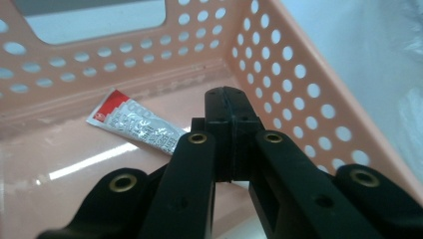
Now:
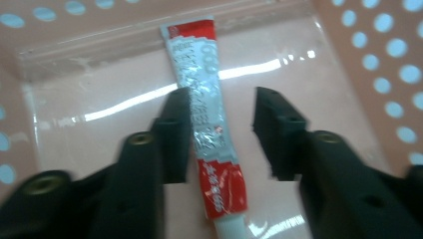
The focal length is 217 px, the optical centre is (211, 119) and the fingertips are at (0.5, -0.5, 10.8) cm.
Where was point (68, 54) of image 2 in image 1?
[36, 115]
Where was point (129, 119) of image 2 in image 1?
[87, 179]
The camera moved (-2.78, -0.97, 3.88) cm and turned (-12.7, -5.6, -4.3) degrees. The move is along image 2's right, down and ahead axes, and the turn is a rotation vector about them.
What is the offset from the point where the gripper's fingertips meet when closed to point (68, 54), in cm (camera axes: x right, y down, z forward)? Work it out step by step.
In image 1: (36, 115)
Lens distortion: small
Without the rotation = (36, 115) rotated by (12.7, 5.6, 4.3) degrees = (66, 56)
Disparity in x = 66 - 68 = -2 px, too small to triangulate
Estimated depth ≈ 12.8 cm
Right of the camera = (x - centre x) * depth / focal length = (68 - 211) * 12.8 / 217 = -8.4 cm
Down from the camera = (y - centre y) * depth / focal length = (54 - 119) * 12.8 / 217 = -3.8 cm
From the fingertips = (right, down, depth) - fingertips = (-8.4, -3.8, 12.8) - (0.5, -0.5, 10.8) = (-8.9, -3.3, 2.0) cm
Between the fingers? no
